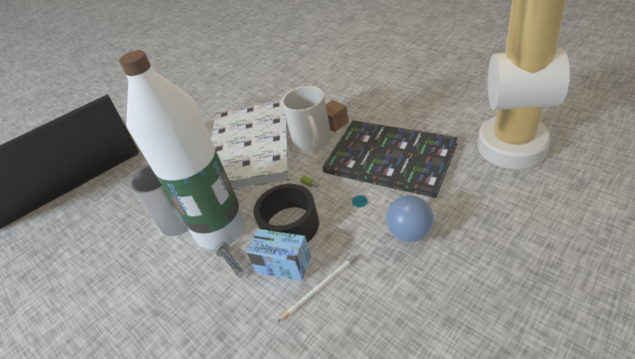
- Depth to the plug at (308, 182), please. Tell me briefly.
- The plug at (308, 182) sits 72.1 centimetres from the camera.
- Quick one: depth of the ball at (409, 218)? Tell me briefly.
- The estimated depth of the ball at (409, 218) from the camera is 57.1 centimetres.
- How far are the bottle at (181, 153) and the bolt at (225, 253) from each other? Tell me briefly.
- Going straight from the bottle at (181, 153) to the bolt at (225, 253) covers 18.0 centimetres.
